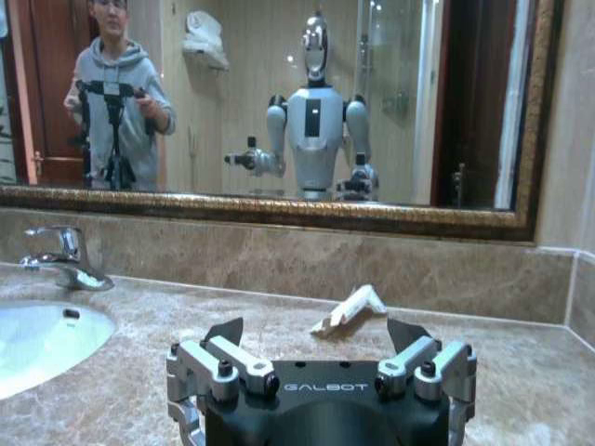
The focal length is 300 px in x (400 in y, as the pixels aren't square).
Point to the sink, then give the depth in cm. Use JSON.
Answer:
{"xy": [41, 341], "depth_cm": 55.2}

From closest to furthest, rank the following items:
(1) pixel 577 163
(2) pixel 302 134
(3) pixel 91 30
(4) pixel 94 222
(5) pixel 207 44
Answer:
(1) pixel 577 163 < (4) pixel 94 222 < (2) pixel 302 134 < (3) pixel 91 30 < (5) pixel 207 44

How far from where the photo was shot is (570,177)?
1.957 ft

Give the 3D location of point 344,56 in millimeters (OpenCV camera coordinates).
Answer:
(354, -1019, 2360)

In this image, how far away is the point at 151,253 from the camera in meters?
0.78

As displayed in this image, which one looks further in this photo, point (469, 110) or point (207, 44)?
point (207, 44)

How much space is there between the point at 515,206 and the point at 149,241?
0.84 m

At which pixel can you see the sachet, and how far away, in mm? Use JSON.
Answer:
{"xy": [350, 308], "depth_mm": 583}

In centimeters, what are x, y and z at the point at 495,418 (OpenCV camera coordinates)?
(26.9, 19.3, 40.9)

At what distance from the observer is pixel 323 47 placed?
1.33m

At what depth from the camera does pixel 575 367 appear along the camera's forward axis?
51.0 cm

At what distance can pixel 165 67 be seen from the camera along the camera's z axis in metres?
2.01

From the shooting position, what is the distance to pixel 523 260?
625 mm

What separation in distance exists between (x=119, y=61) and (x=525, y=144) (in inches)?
65.77

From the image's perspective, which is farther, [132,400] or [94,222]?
[94,222]

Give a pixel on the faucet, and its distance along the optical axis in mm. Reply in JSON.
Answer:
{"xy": [60, 255], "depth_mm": 696}

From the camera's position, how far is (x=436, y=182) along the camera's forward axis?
1.53 m

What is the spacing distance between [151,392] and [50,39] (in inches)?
87.16

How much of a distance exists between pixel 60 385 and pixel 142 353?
0.11 meters

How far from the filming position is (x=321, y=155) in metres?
1.42
